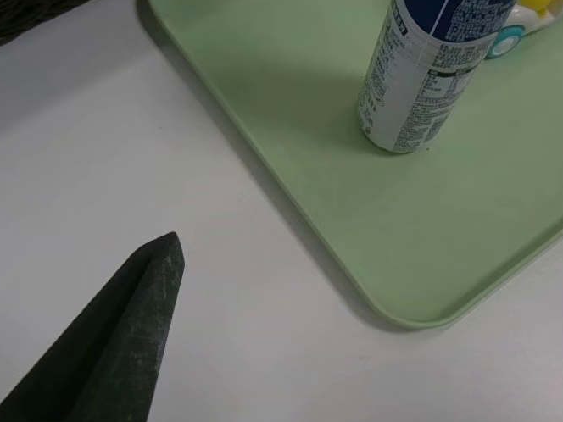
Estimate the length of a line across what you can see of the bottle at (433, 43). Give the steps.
Real span ≈ 4.6 cm
Edge pixels: (385, 19), (478, 66)
Span in pixels = √((478 − 385)² + (66 − 19)²) = 104 px
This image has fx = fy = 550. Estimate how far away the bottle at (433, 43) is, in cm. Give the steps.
Distance from the camera = focal length × real span / span in pixels = 550 × 4.6 / 104 = 24.3 cm
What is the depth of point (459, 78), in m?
0.247
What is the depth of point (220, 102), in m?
0.302
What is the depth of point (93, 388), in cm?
8.0
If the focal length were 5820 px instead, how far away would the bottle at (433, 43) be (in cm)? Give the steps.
Distance from the camera = focal length × real span / span in pixels = 5820 × 4.6 / 104 = 257.4 cm
